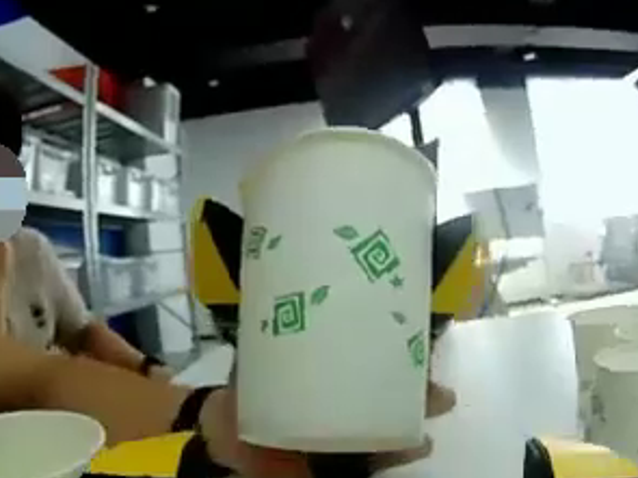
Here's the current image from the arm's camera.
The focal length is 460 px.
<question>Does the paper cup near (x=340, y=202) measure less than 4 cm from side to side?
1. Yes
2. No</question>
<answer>2</answer>
